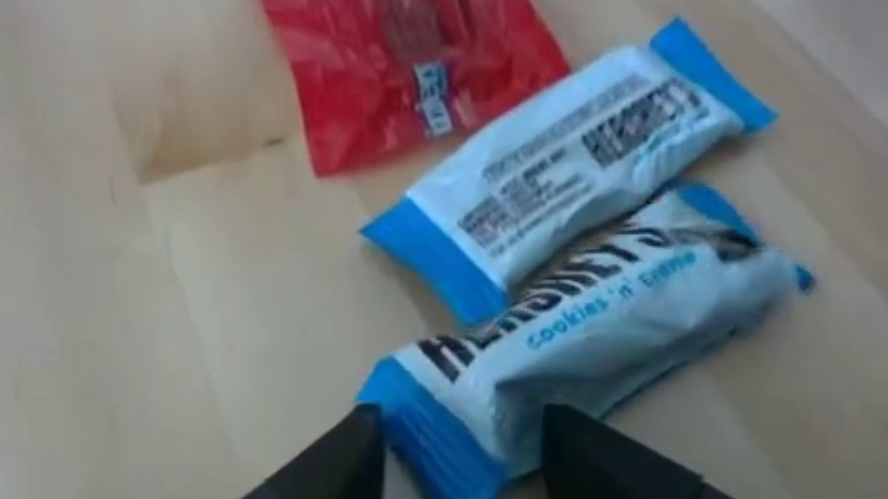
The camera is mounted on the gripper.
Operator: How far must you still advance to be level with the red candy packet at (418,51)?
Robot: 5.7 centimeters
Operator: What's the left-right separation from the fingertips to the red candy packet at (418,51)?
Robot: 0.8 centimeters left
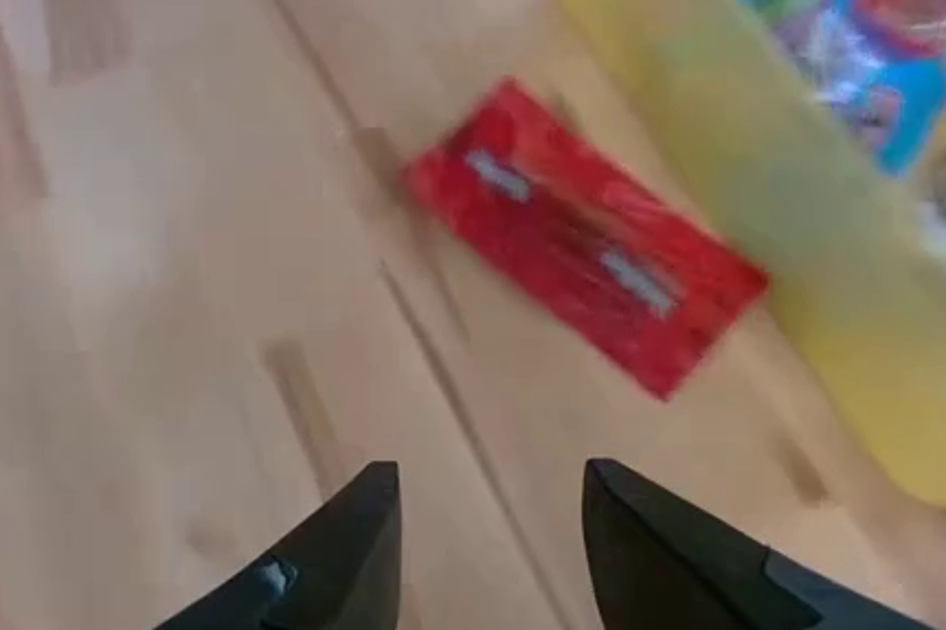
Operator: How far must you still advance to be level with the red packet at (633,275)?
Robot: 12.1 centimeters
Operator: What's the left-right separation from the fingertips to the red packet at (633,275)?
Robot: 4.8 centimeters right
